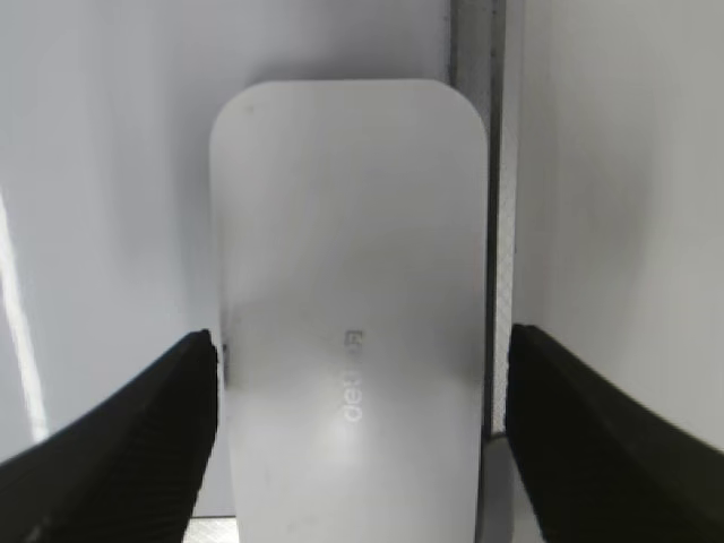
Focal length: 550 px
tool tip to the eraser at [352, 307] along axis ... 1.6 cm
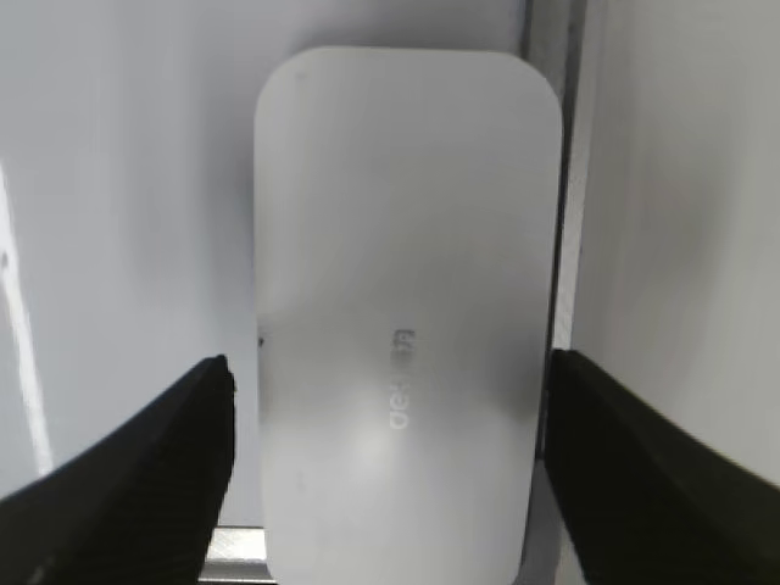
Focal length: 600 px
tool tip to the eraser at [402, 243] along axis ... 1.9 cm
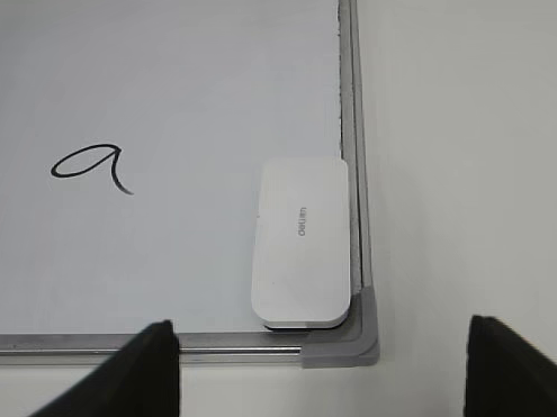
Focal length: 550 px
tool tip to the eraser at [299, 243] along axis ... 21.6 cm
